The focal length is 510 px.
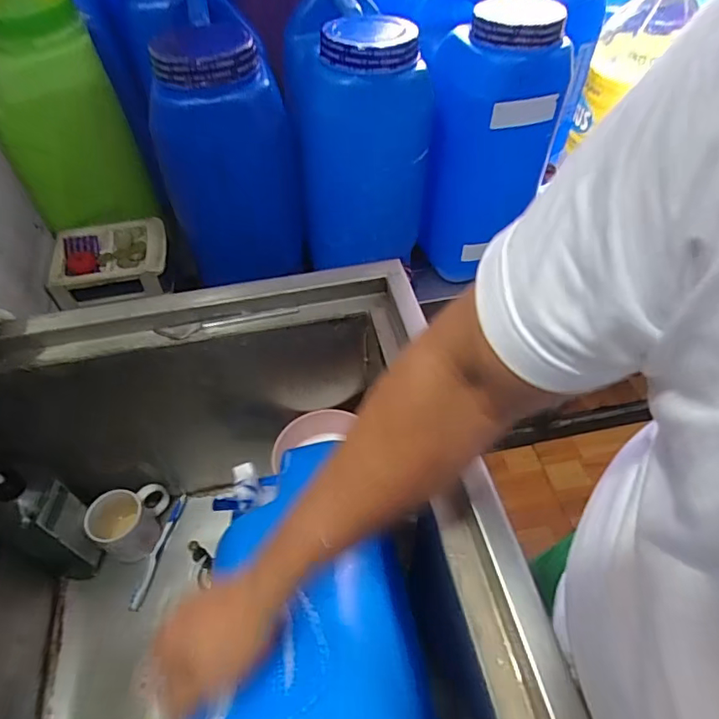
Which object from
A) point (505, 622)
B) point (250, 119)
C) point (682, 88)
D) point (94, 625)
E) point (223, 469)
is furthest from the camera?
point (223, 469)

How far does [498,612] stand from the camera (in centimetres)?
39.8

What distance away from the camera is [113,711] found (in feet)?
2.158

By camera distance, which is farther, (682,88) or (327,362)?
(327,362)

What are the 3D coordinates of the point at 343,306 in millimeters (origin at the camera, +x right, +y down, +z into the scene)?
(-19, -65, 618)

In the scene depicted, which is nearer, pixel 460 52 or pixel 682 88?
pixel 682 88

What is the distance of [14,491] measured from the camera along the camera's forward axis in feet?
2.060

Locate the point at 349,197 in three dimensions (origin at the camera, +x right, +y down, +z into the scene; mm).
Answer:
(-14, -238, 745)

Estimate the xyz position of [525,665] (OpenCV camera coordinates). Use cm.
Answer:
(12.3, 22.7, 37.6)

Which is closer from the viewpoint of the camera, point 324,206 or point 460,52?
point 460,52

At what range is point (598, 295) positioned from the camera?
224 mm

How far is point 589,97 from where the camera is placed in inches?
35.70

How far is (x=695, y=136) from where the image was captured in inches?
6.94

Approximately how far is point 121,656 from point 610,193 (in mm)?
805

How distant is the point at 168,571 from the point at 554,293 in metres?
0.746

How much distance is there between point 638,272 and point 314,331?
0.450m

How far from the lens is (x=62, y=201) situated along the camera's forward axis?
76.2 centimetres

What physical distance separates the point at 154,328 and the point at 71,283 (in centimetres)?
24.1

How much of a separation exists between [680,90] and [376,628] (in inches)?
15.86

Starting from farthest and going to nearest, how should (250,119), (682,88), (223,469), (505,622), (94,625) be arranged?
(223,469), (94,625), (250,119), (505,622), (682,88)

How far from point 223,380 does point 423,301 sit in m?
0.396

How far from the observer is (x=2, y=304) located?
0.581 meters

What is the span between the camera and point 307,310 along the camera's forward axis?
0.611m
